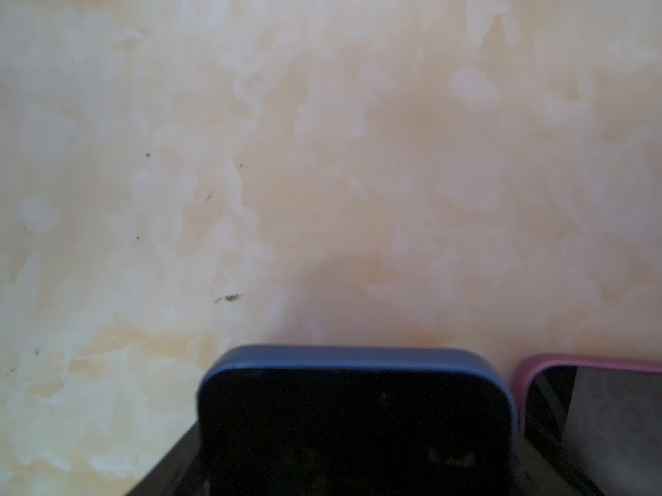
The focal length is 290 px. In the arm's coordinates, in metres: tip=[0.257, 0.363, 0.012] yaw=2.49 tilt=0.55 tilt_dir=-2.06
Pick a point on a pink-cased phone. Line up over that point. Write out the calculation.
Pink-cased phone: at (650, 418)
Where the gripper would land: (346, 394)
Offset right in the picture ≈ 0.091 m
Offset up in the picture ≈ 0.001 m
Picture right, in the arm's axes = (cos(yaw), sin(yaw)) = (cos(2.49), sin(2.49)) = (-0.795, 0.606)
Picture up, in the arm's axes = (-sin(yaw), cos(yaw)) = (-0.606, -0.795)
Move = offset right × picture right + offset up × picture up = 0.091 × (-0.795, 0.606) + 0.001 × (-0.606, -0.795) = (-0.073, 0.054) m
Target = tip + move = (0.257, 0.363) + (-0.073, 0.054) = (0.184, 0.417) m
Distance to move = √((-0.073)² + 0.054²) = 0.091 m
Lined up to begin with (within 0.02 m)? 0.091 ≥ 0.02, so no
